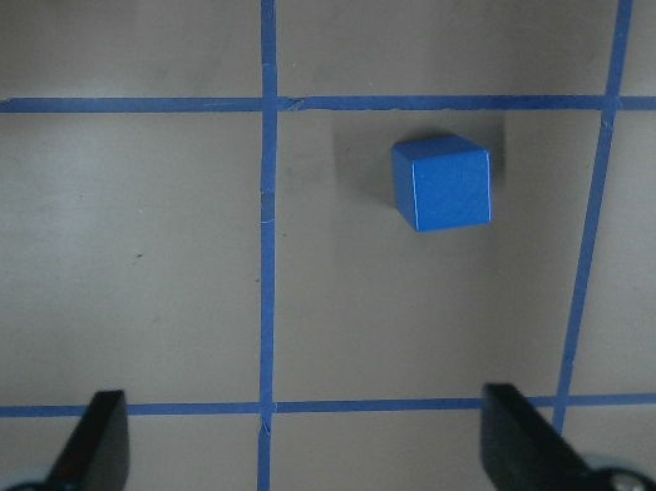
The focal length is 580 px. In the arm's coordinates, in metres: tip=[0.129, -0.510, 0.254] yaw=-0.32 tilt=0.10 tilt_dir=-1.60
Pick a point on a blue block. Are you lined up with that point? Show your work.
Blue block: pixel (443, 174)
Going straight down, the gripper lands at: (264, 197)
Error right in the image ≈ 0.110 m
Error up in the image ≈ 0.023 m
Image right, in the arm's axes = (cos(yaw), sin(yaw)) = (cos(-0.32), sin(-0.32)) = (0.949, -0.315)
Image up, in the arm's axes = (-sin(yaw), cos(yaw)) = (0.315, 0.949)
Move = error right · image right + error up · image up = 0.110 · (0.949, -0.315) + 0.023 · (0.315, 0.949) = (0.112, -0.013) m
New position = tip + move = (0.129, -0.510) + (0.112, -0.013) = (0.241, -0.523) m
Distance to move = √(0.112² + (-0.013)²) = 0.113 m
Lined up (within 0.02 m)? 0.113 ≥ 0.02, so no
